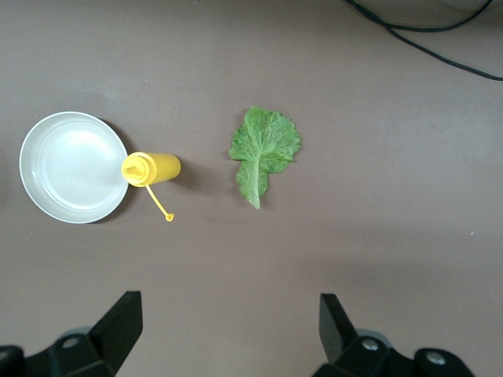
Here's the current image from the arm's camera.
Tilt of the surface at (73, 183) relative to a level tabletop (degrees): 2°
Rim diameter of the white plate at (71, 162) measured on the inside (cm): 18.3 cm
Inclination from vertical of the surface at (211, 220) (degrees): 90°
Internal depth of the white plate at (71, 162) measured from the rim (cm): 1.9 cm
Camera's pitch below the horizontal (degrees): 83°
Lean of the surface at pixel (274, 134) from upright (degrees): 78°
